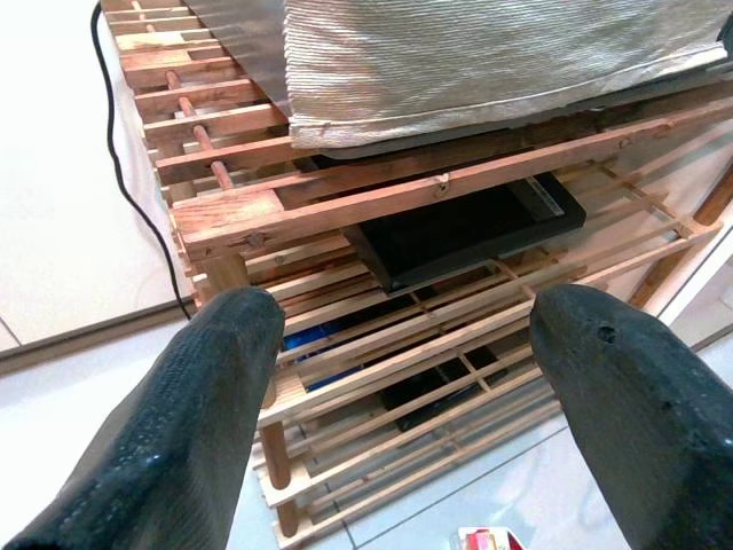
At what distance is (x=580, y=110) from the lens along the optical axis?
30.5cm

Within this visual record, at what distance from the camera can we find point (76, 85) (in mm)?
570

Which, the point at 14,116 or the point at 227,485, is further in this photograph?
the point at 14,116

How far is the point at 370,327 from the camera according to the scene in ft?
1.485

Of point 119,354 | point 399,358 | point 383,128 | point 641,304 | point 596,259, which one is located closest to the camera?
point 383,128

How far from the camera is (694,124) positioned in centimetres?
36.6

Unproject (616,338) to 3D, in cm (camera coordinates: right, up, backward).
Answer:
(3.9, -1.1, -7.2)

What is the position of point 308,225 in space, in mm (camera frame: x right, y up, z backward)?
(-31, 24, -246)

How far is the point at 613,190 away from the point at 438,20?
19.56 inches

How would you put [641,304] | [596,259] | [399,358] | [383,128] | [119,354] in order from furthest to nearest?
[119,354]
[641,304]
[596,259]
[399,358]
[383,128]

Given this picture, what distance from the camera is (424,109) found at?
9.73 inches

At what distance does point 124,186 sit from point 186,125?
1.440 ft

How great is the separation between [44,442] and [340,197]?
31.58 inches

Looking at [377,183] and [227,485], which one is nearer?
[227,485]

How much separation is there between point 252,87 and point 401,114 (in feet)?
0.534

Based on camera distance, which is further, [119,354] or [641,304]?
[119,354]

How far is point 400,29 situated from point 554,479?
82.5 centimetres

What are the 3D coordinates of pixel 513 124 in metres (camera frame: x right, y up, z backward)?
(0.092, 0.091, -0.287)

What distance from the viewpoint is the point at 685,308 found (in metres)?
0.678

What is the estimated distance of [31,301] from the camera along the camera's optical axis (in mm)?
752

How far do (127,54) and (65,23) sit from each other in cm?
23.9

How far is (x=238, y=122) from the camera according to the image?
0.320 m

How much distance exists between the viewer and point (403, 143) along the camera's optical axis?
0.262 meters
